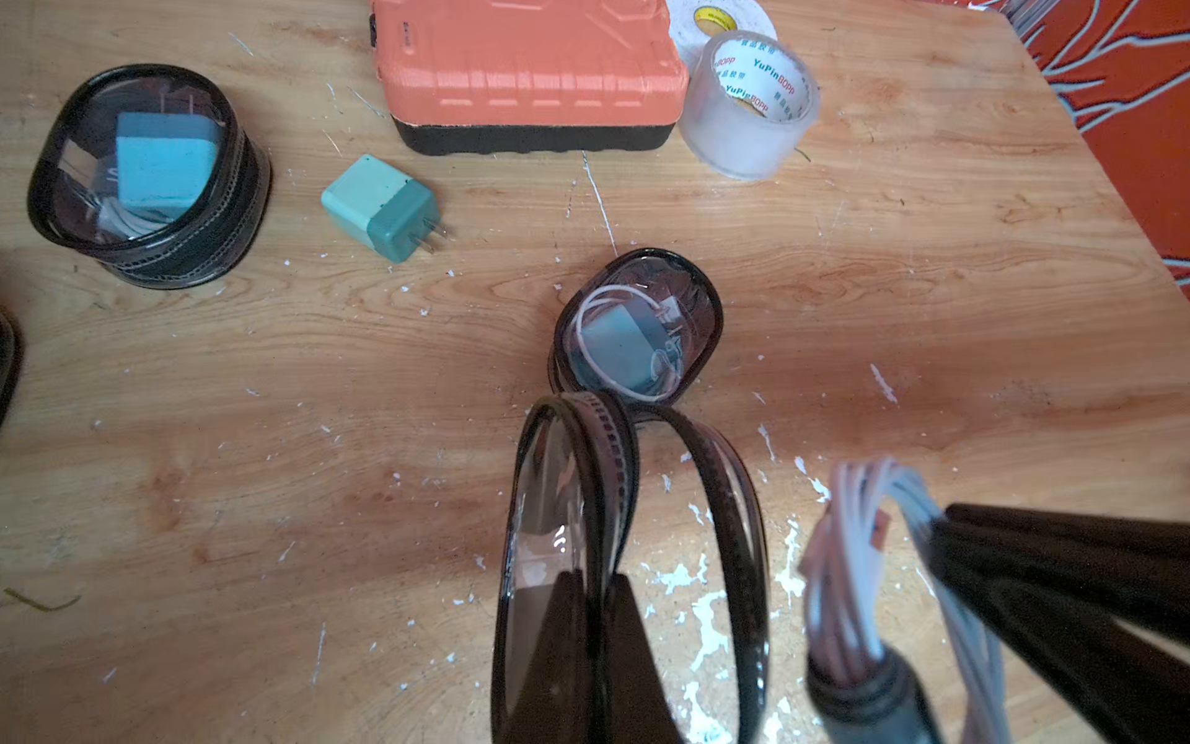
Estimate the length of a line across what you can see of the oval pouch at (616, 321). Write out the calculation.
Real size ~ 9.7 cm
Edge pixels: (561, 313), (719, 336)
Size in the image = sqrt((719 - 561)**2 + (336 - 313)**2) = 160 px
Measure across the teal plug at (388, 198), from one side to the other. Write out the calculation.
Real size ~ 4.7 cm
Edge pixels: (356, 239), (407, 175)
Size in the image = sqrt((407 - 356)**2 + (239 - 175)**2) = 82 px
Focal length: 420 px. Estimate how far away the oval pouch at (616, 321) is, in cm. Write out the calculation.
Depth = focal length * real size / size in the image = 420 * 9.7 / 160 = 25.5 cm
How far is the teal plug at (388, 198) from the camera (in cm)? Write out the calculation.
Depth = focal length * real size / size in the image = 420 * 4.7 / 82 = 24.1 cm
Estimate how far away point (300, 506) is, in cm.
20.6
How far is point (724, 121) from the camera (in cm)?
31.7
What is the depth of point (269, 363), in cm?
22.6
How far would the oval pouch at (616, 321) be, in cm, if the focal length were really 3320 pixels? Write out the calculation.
Depth = focal length * real size / size in the image = 3320 * 9.7 / 160 = 201.3 cm
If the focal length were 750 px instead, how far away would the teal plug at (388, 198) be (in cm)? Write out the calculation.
Depth = focal length * real size / size in the image = 750 * 4.7 / 82 = 43.0 cm
